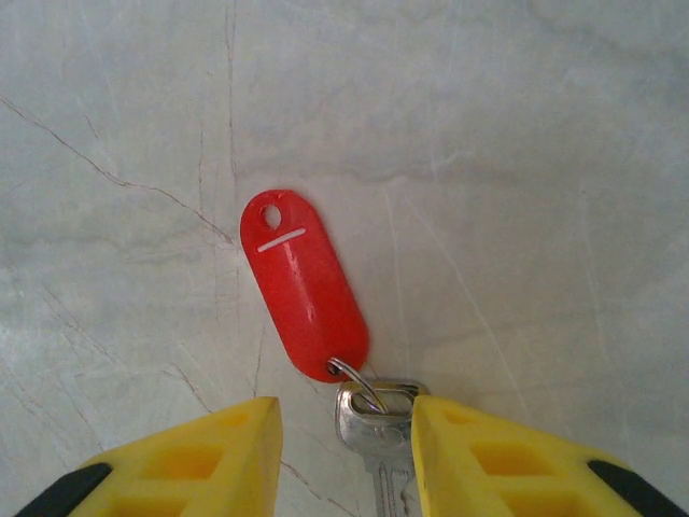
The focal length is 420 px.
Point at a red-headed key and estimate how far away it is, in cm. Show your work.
Pixel: (317, 317)
Endpoints: (263, 191), (344, 380)
Apparent size = sqrt((344 - 263)^2 + (380 - 191)^2) = 206 px
Actual size ≈ 4.9 cm
Distance from the camera = focal length * actual size / apparent size = 420 * 4.9 / 206 = 10.0 cm
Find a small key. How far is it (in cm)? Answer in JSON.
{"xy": [381, 436], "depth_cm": 10.4}
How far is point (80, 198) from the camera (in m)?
0.124
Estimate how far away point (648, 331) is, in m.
0.080
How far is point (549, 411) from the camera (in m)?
0.089
